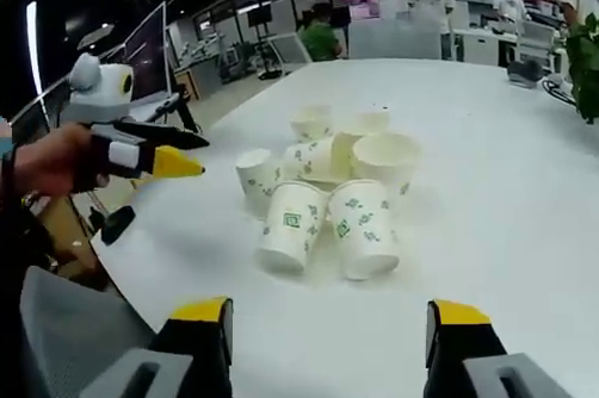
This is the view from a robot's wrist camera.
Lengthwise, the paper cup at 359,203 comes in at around 9.8 centimetres.
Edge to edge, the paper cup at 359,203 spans 5.4 centimetres.
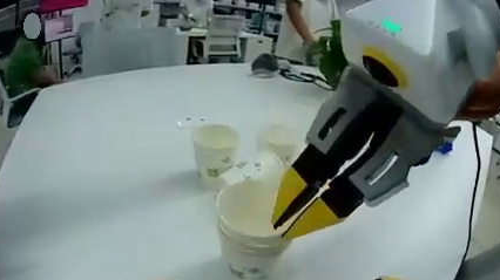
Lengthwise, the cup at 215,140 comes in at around 9.8 centimetres.
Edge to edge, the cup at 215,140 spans 6.0 centimetres.
